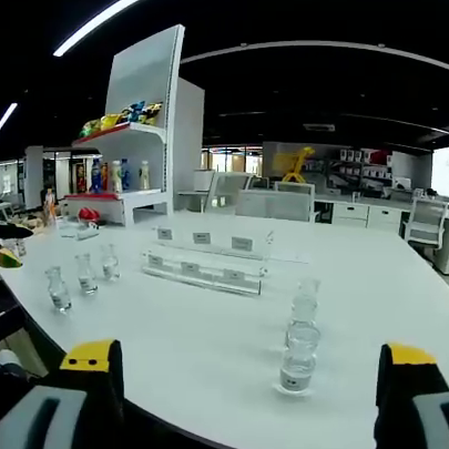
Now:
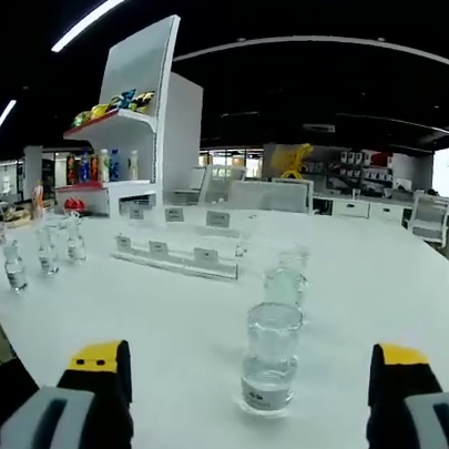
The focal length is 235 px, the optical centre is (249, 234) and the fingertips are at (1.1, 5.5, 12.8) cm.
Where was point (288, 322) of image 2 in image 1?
[312, 338]
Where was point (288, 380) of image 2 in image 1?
[310, 372]
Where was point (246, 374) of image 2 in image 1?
[285, 367]
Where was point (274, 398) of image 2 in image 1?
[302, 382]
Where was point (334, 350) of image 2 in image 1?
[339, 351]
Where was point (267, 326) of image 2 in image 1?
[300, 340]
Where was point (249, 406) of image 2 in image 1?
[285, 388]
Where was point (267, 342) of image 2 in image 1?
[299, 348]
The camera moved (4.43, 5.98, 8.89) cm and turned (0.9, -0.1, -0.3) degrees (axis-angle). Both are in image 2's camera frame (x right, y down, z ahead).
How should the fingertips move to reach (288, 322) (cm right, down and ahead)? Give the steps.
Match in image 1: (312, 338)
Lens distortion: too large to triangulate
Depth ≈ 14.9 cm
Right of the camera ≈ 2.6 cm
Down from the camera ≈ 6.0 cm
From the fingertips = (right, down, depth) - fingertips = (2.6, 6.0, 14.9) - (1.1, 5.5, 12.8) = (1.5, 0.5, 2.1) cm
Between the fingers? no
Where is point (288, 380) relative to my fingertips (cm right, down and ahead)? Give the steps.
Match in image 1: (310, 372)
Lens distortion: too large to triangulate
Depth ≈ 14.9 cm
Right of the camera ≈ 2.9 cm
Down from the camera ≈ 11.0 cm
From the fingertips = (right, down, depth) - fingertips = (2.9, 11.0, 14.9) - (1.1, 5.5, 12.8) = (1.8, 5.5, 2.1) cm
Between the fingers? no
